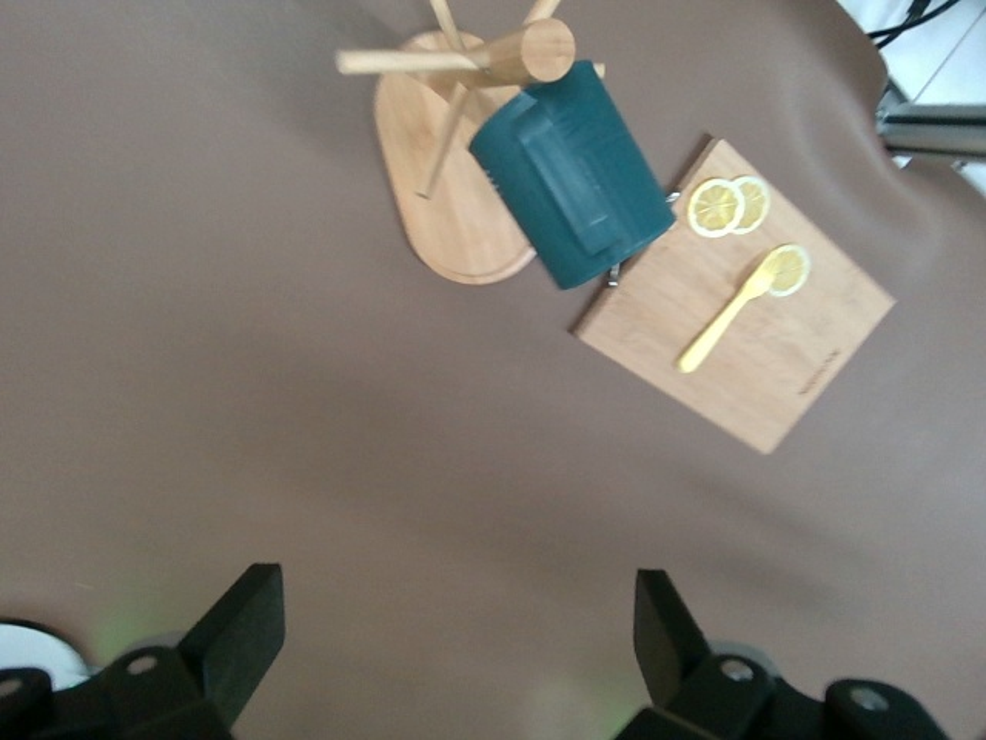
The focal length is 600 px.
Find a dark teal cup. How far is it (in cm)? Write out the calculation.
Position in the image: (563, 161)
Edge pixels: (521, 91), (619, 262)
Size in the image = sqrt((619 - 521)^2 + (262 - 91)^2) = 197 px
Physical size: about 9.2 cm
Distance from the camera = focal length * physical size / size in the image = 600 * 9.2 / 197 = 28.0 cm
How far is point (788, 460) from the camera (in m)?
0.795
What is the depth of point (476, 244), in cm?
56.4
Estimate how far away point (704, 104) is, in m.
0.573
